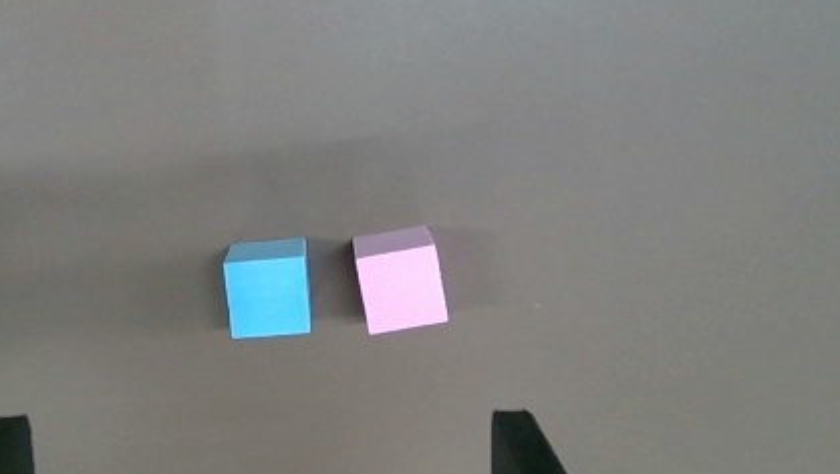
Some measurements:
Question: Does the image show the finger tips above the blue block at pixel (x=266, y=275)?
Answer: no

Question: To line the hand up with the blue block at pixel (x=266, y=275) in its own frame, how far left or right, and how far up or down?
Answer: 2.2 cm left; 8.9 cm down

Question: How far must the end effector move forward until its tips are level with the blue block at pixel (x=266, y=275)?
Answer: 41.5 cm

